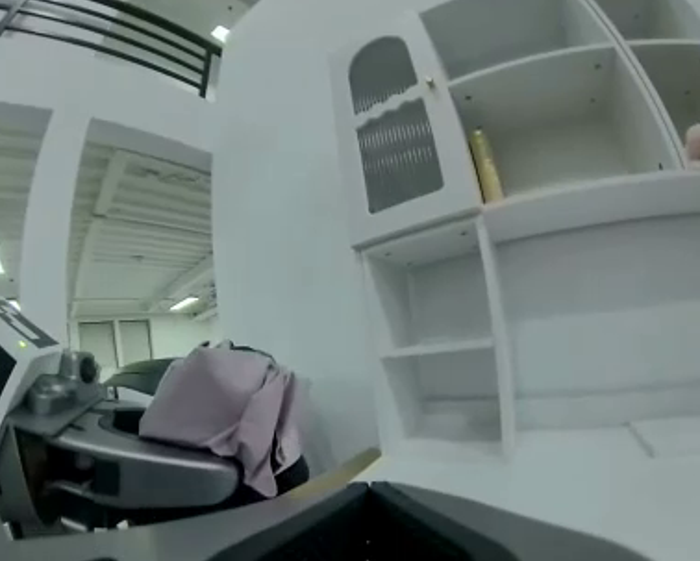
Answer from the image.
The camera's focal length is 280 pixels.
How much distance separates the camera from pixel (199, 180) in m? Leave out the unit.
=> 2.228
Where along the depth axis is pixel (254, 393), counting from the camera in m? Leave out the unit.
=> 0.148
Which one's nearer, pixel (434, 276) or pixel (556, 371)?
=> pixel (556, 371)
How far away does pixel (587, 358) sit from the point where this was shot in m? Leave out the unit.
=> 0.525
